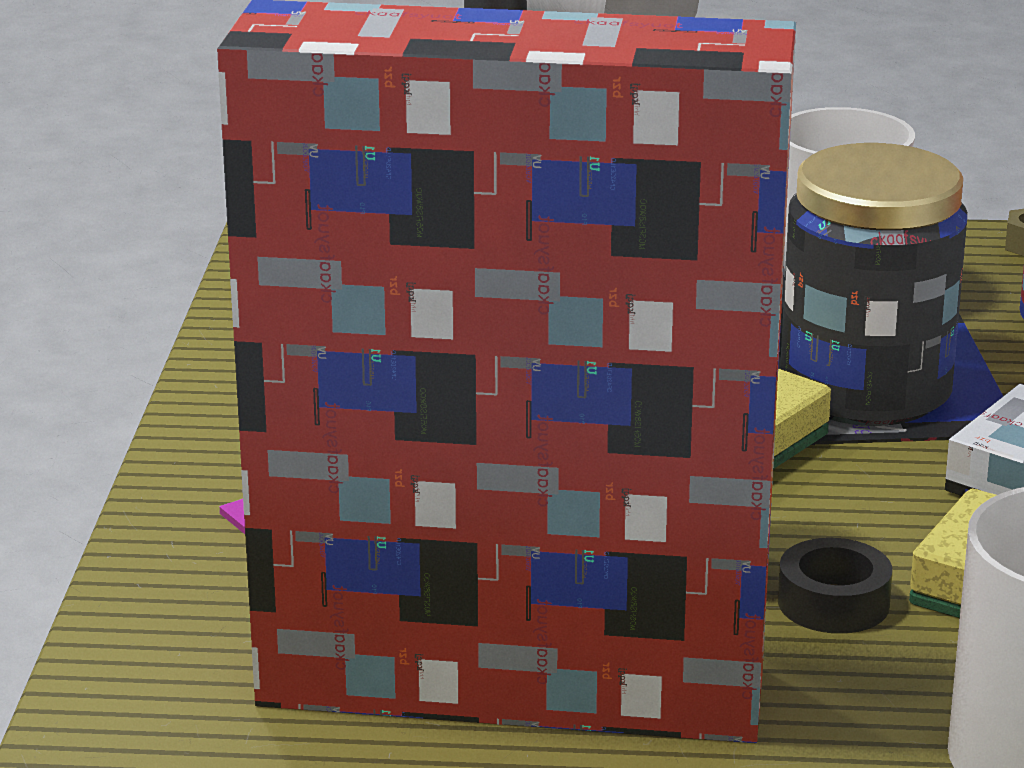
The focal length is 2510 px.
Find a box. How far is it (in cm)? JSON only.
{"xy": [507, 359], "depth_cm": 93.8}
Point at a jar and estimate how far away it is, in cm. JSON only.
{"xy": [875, 280], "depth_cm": 119.7}
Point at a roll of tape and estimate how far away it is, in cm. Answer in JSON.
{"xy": [841, 600], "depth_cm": 106.7}
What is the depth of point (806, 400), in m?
1.207
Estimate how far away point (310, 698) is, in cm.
102.0
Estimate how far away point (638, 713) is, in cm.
100.2
